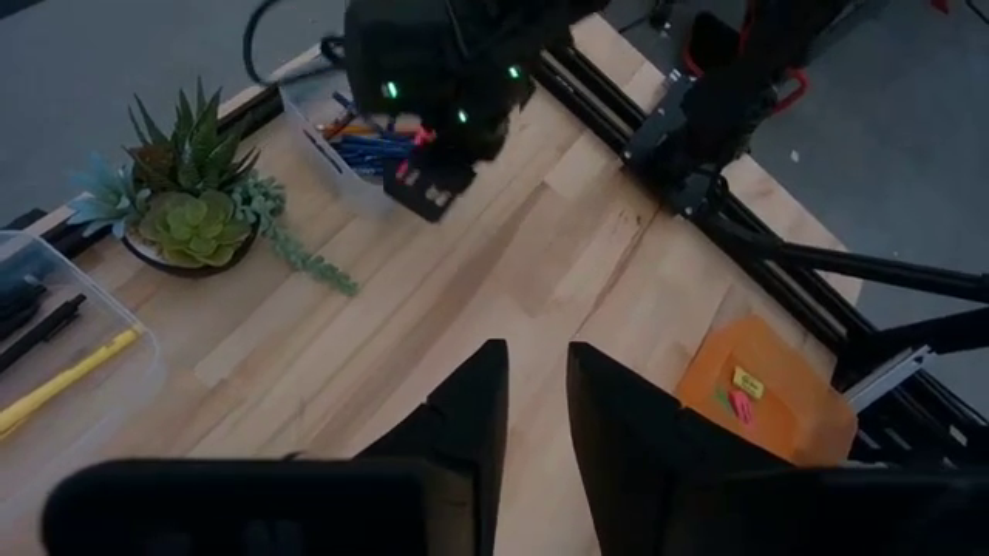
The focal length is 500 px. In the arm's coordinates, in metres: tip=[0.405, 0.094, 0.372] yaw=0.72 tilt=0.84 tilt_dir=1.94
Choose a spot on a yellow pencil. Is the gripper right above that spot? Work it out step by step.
Yellow pencil: pixel (28, 403)
Going straight down, the gripper lands at: (353, 473)
Offset right in the image ≈ -0.235 m
Offset up in the image ≈ 0.040 m
Image right, in the arm's axes = (cos(yaw), sin(yaw)) = (cos(0.72), sin(0.72)) = (0.752, 0.659)
Image up, in the arm's axes = (-sin(yaw), cos(yaw)) = (-0.659, 0.752)
Move = offset right * image right + offset up * image up = -0.235 * (0.752, 0.659) + 0.040 * (-0.659, 0.752) = (-0.203, -0.125) m
New position = tip + move = (0.405, 0.094) + (-0.203, -0.125) = (0.202, -0.031) m
Length of the move = sqrt((-0.203)^2 + (-0.125)^2) = 0.238 m
Lined up (within 0.02 m)? 0.238 >= 0.02, so no
